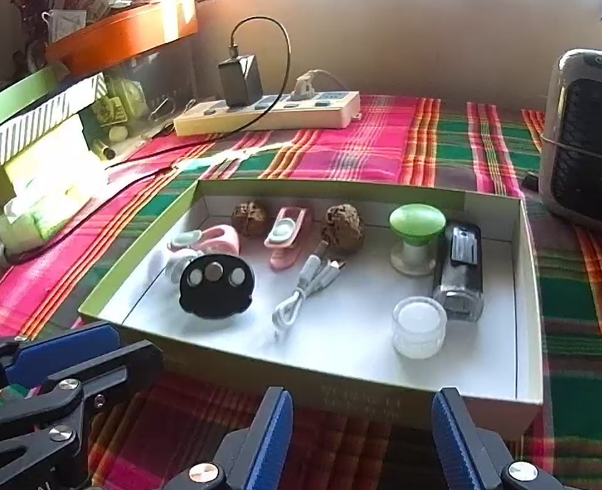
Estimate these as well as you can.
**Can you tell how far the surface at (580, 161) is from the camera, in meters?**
0.208m

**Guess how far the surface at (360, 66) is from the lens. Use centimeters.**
57.3cm

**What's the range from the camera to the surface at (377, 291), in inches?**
8.6in

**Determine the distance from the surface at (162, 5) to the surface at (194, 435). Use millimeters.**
610mm

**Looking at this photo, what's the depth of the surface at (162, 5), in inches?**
19.9in

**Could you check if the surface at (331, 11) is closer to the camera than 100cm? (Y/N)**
Y

